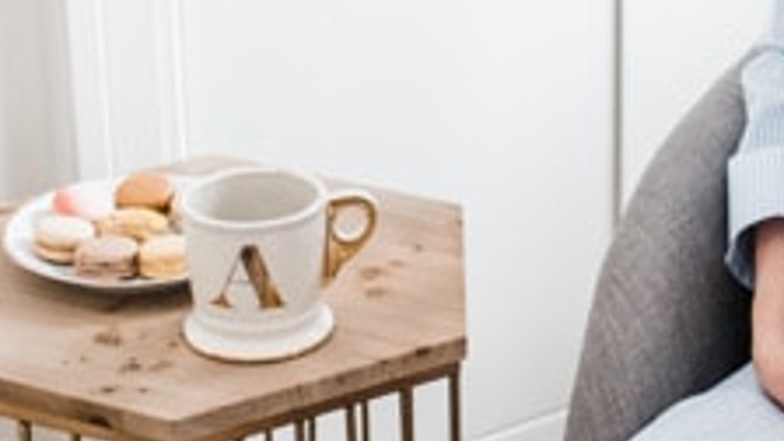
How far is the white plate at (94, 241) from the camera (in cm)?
202.1
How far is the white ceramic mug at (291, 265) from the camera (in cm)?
191.6
